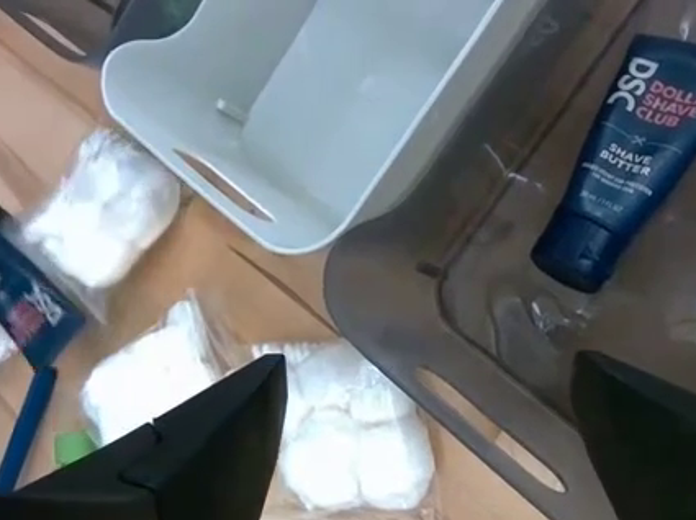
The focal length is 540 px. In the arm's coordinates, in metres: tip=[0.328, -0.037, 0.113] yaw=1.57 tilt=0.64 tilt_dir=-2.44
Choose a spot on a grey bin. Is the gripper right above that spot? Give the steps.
Grey bin: pixel (672, 336)
Going straight down, the gripper lands at: (545, 367)
Gap right in the picture ≈ 0.047 m
Gap up in the picture ≈ 0.012 m
Picture right, in the arm's axes = (cos(yaw), sin(yaw)) = (cos(1.57), sin(1.57)) = (0.001, 1.000)
Picture up, in the arm's axes = (-sin(yaw), cos(yaw)) = (-1.000, 0.001)
Move = gap right · picture right + gap up · picture up = 0.047 · (0.001, 1.000) + 0.012 · (-1.000, 0.001) = (-0.012, 0.047) m
Goal = tip + move = (0.328, -0.037) + (-0.012, 0.047) = (0.316, 0.010) m
Distance to move = √((-0.012)² + 0.047²) = 0.049 m
Lined up (within 0.02 m)? 0.049 ≥ 0.02, so no
